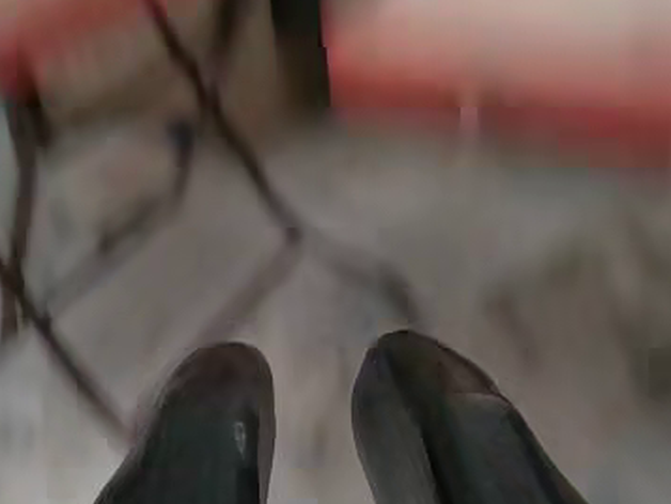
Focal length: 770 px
Determine whether pixel (510, 431) is positioned at a distance of less than 10cm from the camera. Yes
Is pixel (483, 76) nearer the camera than pixel (559, 488), or is it the reverse? pixel (559, 488)
Say how far pixel (559, 488) is from pixel (461, 365). In cm, please. 2.4
How far is pixel (412, 369) to pixel (544, 491)? In cm, please. 2.4
Give me the direct distance from pixel (249, 371) to pixel (510, 431). In cm, please. 3.1
What's the z-distance of pixel (544, 491) from the camera? In cm, please. 6.5
